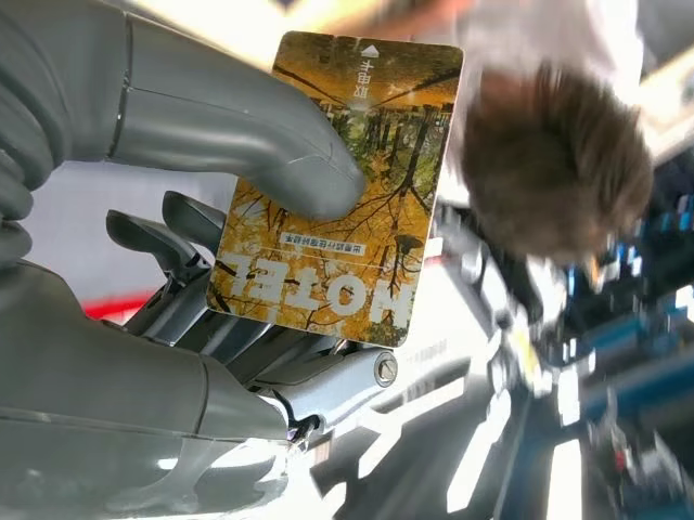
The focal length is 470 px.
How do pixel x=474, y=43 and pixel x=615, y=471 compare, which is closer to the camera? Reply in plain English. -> Going with pixel x=474, y=43.
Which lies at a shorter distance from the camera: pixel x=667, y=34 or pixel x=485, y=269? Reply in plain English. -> Pixel x=485, y=269 is nearer the lens.
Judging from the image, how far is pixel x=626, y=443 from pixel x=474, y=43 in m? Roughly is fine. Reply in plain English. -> About 1.9m apart.
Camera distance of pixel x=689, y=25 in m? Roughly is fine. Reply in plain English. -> Approximately 2.1m.
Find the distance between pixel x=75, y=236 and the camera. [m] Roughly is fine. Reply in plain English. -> About 2.2m.
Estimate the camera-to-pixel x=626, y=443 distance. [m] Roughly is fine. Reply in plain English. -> About 1.9m from the camera.
